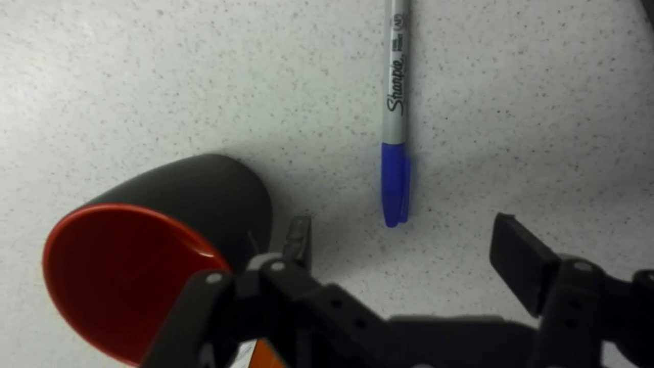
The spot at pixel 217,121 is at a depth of 21.4 centimetres.
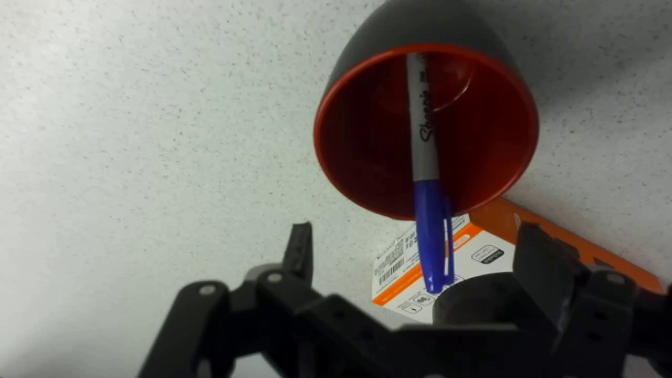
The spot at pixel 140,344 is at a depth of 59.1 centimetres.
